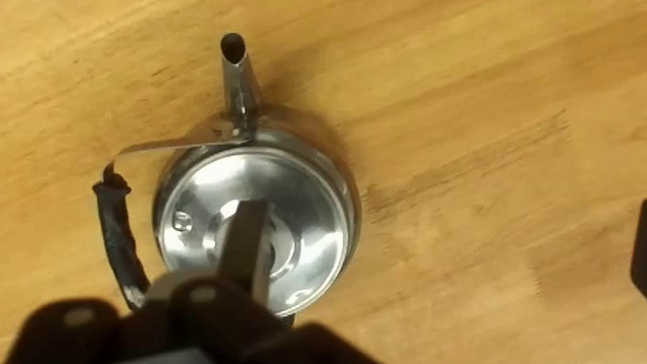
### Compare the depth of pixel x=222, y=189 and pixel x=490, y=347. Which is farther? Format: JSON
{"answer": "pixel x=490, y=347"}

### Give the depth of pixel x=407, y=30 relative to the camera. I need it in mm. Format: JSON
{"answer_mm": 393}

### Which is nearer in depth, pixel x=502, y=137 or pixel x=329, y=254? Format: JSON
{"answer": "pixel x=329, y=254"}

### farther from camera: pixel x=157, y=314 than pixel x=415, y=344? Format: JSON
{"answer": false}

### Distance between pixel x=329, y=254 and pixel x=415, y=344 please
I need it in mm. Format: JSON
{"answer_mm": 151}

